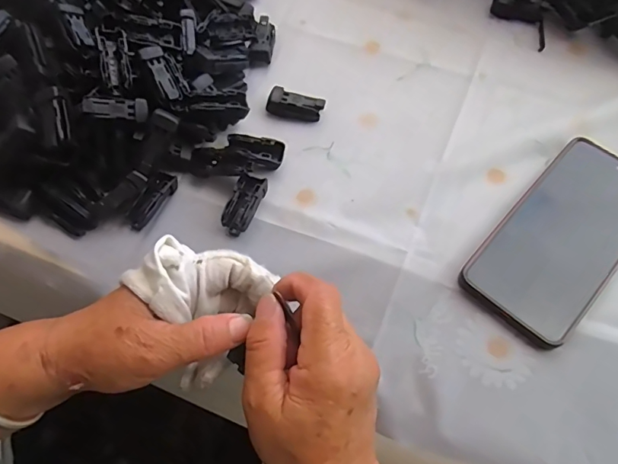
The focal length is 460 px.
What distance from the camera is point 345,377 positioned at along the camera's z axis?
0.226 metres

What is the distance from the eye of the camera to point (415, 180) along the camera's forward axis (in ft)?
1.210

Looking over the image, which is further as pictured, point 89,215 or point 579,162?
point 579,162

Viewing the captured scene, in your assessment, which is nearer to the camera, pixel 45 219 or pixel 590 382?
pixel 590 382

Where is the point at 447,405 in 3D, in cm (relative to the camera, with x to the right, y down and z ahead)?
(8.7, 11.0, 29.2)

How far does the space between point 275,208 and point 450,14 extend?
0.897 ft

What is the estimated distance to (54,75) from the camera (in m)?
0.351

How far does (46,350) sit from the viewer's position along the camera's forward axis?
0.805ft

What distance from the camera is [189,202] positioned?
1.160 feet

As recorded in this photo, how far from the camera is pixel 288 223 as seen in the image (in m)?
0.348

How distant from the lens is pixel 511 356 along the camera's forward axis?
0.310 meters

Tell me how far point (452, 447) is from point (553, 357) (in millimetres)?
91

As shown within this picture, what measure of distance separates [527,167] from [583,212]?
2.07 inches

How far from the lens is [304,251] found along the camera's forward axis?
34.2 cm

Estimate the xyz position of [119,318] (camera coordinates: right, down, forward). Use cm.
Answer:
(-10.1, 4.6, 24.2)

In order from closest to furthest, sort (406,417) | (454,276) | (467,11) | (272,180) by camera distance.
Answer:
(406,417)
(454,276)
(272,180)
(467,11)

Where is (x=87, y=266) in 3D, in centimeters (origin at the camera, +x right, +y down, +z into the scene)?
(-16.1, 2.5, 32.8)

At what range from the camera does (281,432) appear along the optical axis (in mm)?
227

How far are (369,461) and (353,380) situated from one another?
57 mm

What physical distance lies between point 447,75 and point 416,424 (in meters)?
0.294

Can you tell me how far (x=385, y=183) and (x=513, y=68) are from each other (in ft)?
0.550

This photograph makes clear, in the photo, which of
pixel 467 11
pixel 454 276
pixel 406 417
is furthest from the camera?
pixel 467 11

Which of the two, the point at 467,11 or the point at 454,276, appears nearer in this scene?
the point at 454,276
